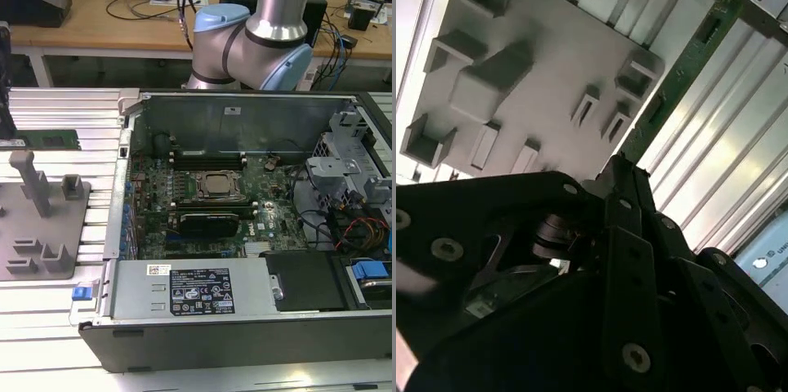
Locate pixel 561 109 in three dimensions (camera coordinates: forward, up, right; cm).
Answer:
(38.7, 9.0, -3.2)

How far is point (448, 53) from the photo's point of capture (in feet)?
1.18

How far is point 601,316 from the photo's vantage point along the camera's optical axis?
0.07m

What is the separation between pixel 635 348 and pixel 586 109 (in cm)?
32.9

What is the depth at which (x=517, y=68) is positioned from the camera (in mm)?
328

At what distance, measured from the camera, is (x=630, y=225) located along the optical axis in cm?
11.4

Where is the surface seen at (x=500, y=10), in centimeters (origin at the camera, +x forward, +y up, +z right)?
(33.1, 16.7, -8.2)

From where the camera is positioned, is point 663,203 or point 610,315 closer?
point 610,315

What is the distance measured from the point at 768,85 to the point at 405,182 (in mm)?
429

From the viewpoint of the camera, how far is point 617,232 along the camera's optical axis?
10.0 centimetres

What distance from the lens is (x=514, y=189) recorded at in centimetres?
10.3

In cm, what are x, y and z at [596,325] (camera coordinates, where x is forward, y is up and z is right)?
(7.3, -2.6, 0.1)

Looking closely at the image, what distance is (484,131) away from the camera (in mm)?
390

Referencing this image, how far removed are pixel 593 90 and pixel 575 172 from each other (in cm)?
9.6

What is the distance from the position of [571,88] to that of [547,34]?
56 millimetres

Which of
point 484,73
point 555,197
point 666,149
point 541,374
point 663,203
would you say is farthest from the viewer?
point 663,203

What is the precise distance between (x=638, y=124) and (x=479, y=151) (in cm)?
26.9

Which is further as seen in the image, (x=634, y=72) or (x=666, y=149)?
(x=666, y=149)

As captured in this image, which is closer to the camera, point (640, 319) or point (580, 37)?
point (640, 319)

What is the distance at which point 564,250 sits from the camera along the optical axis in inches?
4.53

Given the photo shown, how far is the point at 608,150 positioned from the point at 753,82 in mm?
166

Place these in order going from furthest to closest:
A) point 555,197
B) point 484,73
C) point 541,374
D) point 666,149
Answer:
point 666,149
point 484,73
point 555,197
point 541,374

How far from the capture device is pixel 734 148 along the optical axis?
409 millimetres
